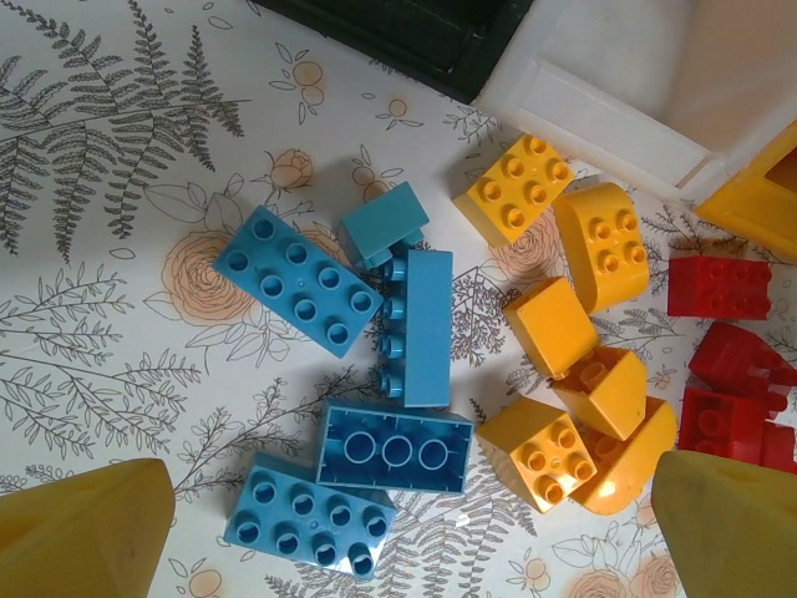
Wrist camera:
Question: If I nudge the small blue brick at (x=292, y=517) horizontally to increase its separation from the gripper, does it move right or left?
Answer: left

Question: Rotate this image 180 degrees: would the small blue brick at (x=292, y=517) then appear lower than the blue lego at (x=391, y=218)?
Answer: no

